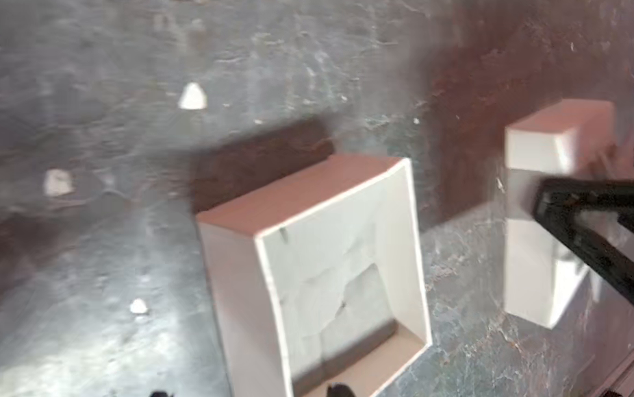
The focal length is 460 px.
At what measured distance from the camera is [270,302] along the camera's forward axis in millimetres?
132

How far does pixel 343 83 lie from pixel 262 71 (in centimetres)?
4.4

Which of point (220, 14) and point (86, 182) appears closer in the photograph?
point (86, 182)

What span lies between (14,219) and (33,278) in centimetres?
1.6

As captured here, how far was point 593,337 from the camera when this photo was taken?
44.8 centimetres

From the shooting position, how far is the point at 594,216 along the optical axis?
7.58 inches

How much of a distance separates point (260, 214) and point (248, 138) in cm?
3.3

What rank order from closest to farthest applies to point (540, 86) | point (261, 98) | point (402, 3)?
point (261, 98) → point (402, 3) → point (540, 86)

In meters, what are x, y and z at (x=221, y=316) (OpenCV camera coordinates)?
(-0.033, 0.037, 0.158)

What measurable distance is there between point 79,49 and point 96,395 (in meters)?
0.093

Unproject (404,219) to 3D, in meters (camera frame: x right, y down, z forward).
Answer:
(0.031, 0.006, 0.180)

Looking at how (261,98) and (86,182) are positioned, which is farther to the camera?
(261,98)

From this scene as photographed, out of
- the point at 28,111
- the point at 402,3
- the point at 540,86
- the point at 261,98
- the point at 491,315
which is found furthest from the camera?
the point at 540,86

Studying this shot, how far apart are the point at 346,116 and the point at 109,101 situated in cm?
10.2

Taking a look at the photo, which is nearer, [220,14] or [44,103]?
[44,103]

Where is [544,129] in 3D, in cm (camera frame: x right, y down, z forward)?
(8.5, -2.6, 19.1)

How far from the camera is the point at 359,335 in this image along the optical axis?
18.9 centimetres

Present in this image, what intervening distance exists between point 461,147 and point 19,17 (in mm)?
223

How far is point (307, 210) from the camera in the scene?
0.140 metres

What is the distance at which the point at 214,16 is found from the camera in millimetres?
146

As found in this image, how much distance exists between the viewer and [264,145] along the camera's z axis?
0.552ft

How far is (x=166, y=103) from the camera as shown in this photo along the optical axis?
138 mm

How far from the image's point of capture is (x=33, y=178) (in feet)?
0.370
